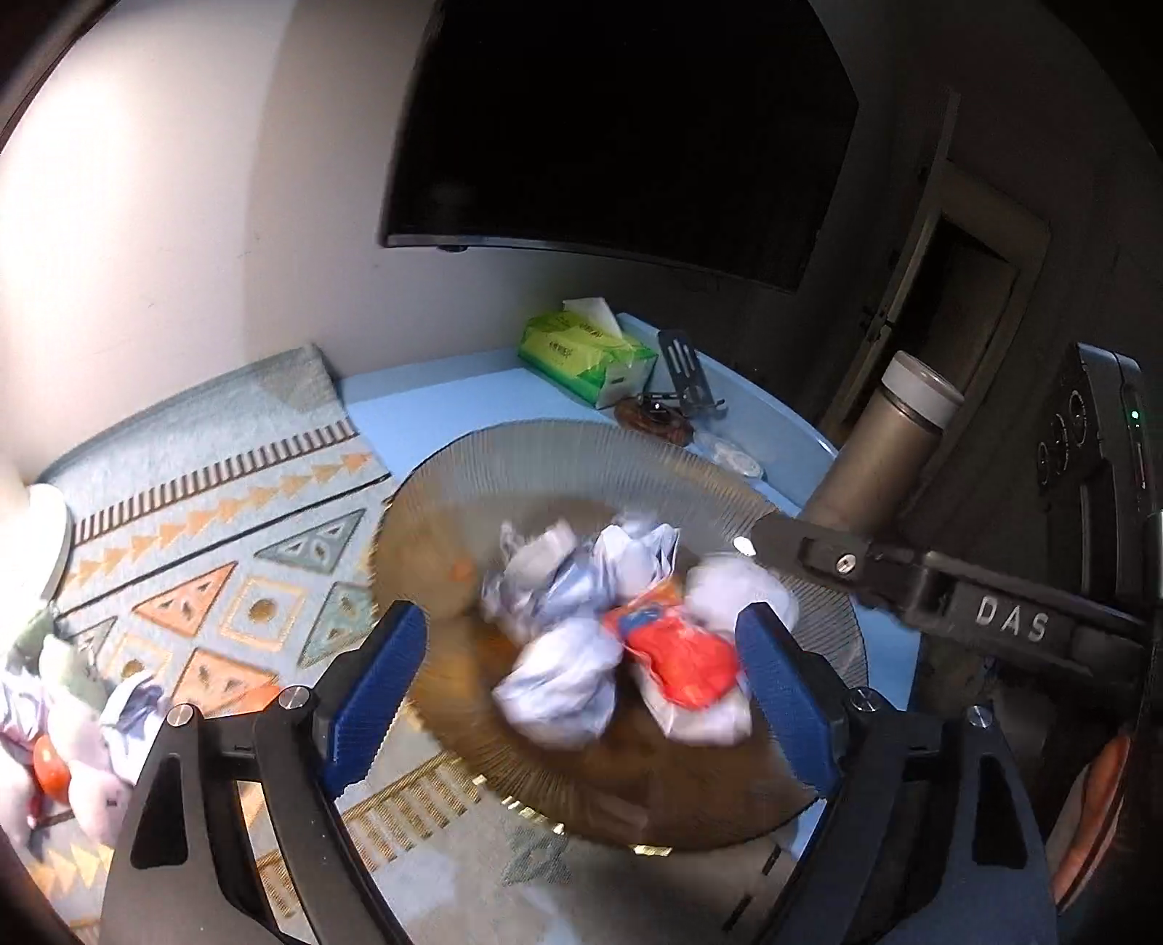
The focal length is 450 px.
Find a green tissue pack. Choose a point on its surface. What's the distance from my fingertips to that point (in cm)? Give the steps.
Where the fingertips would meet: at (575, 601), depth ≈ 13.1 cm
Green tissue pack: at (591, 362), depth ≈ 47.0 cm
Forward = object depth - fingertip depth = 47.0 - 13.1 = 33.9 cm
Right of the fingertips ≈ 1.7 cm
Down from the fingertips ≈ -16.8 cm
Total distance = √(forward² + right² + down²) = √(33.9² + 1.7² + (-16.8)²) = 37.9 cm
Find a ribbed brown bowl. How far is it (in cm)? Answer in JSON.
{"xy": [632, 789], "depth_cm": 17.6}
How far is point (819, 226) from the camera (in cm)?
75.5
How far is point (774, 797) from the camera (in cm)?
14.4
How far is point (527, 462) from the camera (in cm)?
29.4
